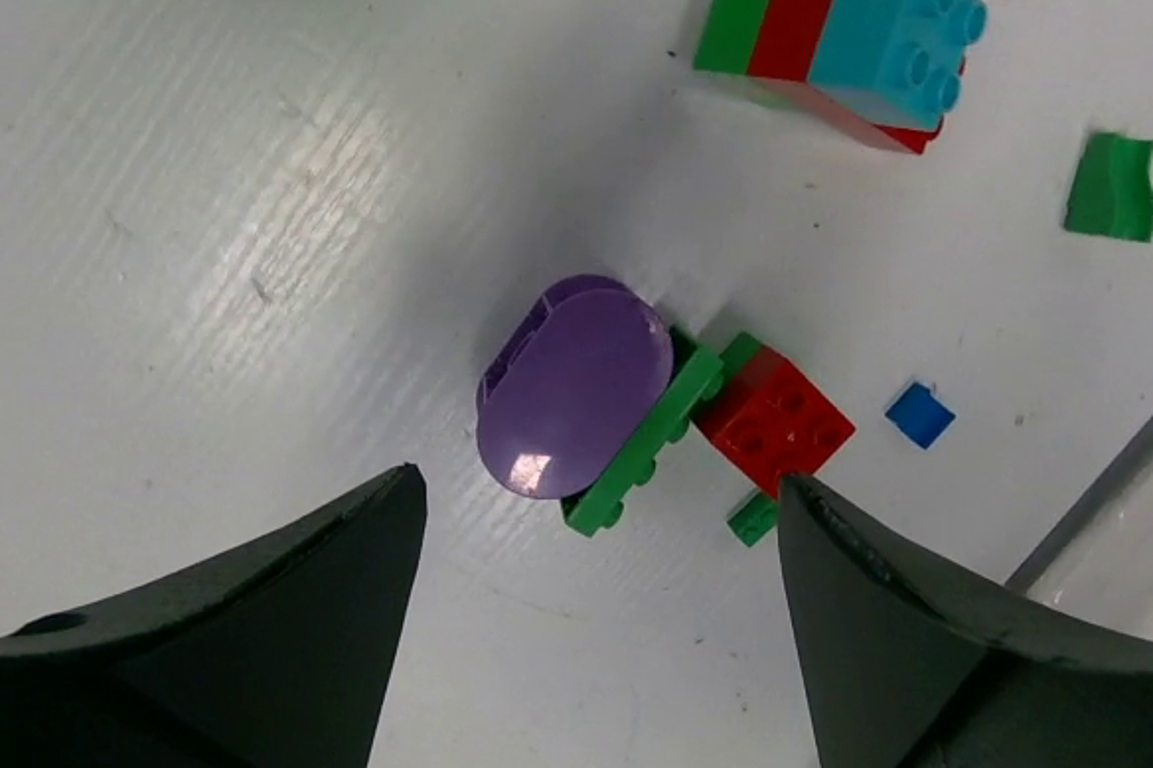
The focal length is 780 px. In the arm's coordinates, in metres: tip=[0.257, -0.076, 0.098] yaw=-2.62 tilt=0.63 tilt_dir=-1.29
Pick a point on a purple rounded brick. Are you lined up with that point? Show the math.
Purple rounded brick: pixel (581, 370)
Where the gripper would land if lowered vertically: (569, 399)
Gap right in the picture ≈ 0.003 m
Gap up in the picture ≈ 0.007 m
Picture right, in the arm's axes = (cos(yaw), sin(yaw)) = (cos(-2.62), sin(-2.62)) = (-0.867, -0.498)
Picture up, in the arm's axes = (-sin(yaw), cos(yaw)) = (0.498, -0.867)
Move = gap right × picture right + gap up × picture up = 0.003 × (-0.867, -0.498) + 0.007 × (0.498, -0.867) = (0.001, -0.008) m
Target = tip + move = (0.257, -0.076) + (0.001, -0.008) = (0.258, -0.084) m
Distance to move = √(0.001² + (-0.008)²) = 0.008 m
Lined up (within 0.02 m)? 0.008 < 0.02, so yes
